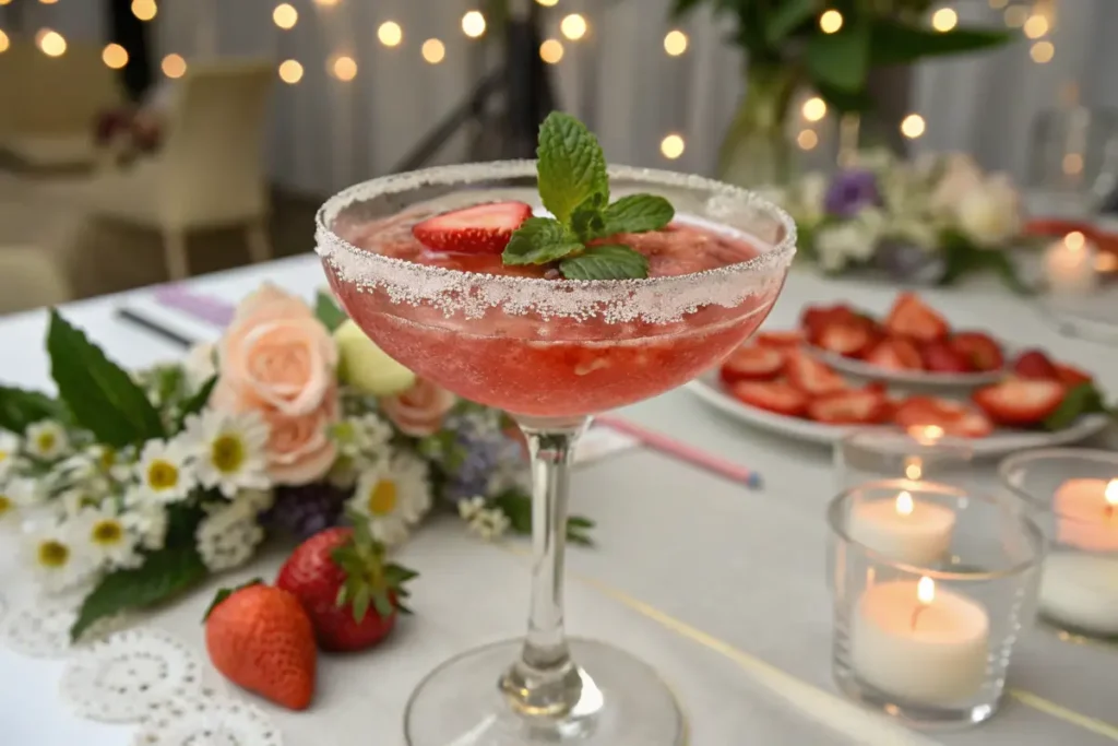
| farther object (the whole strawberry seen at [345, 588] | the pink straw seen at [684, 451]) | the pink straw |
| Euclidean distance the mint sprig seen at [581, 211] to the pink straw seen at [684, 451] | 0.182 m |
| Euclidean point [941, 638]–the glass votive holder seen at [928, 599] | 0.012 m |
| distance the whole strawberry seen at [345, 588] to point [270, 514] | 0.068 m |
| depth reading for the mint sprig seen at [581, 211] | 0.442 m |
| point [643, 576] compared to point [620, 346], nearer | point [620, 346] |
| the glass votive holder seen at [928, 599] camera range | 0.471 m |
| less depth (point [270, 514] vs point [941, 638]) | point [941, 638] |
